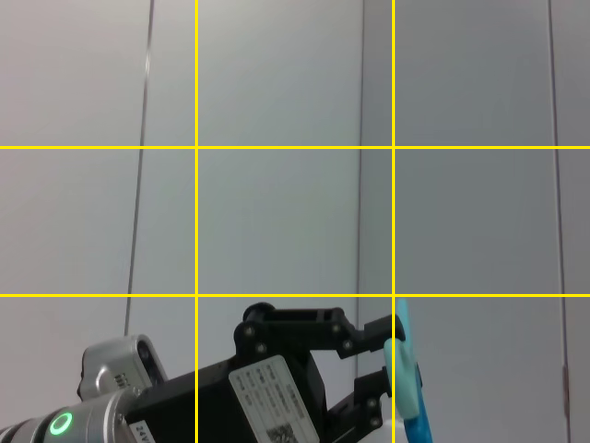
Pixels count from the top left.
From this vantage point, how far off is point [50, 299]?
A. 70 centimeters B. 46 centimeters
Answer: A
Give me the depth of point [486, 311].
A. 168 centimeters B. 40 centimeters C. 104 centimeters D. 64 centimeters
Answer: D
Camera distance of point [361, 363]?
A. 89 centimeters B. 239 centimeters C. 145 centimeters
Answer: A
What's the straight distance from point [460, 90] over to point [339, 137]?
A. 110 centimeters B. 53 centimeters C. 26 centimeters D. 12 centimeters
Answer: C
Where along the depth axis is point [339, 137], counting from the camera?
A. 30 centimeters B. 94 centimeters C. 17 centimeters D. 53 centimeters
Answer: B
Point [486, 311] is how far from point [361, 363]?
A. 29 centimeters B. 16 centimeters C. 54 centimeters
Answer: A
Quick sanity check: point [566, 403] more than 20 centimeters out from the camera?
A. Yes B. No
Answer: A
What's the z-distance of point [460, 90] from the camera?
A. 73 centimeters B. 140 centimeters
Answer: A
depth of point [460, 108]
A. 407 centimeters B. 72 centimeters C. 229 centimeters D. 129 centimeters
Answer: B
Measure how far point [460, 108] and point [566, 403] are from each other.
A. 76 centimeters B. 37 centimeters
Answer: B
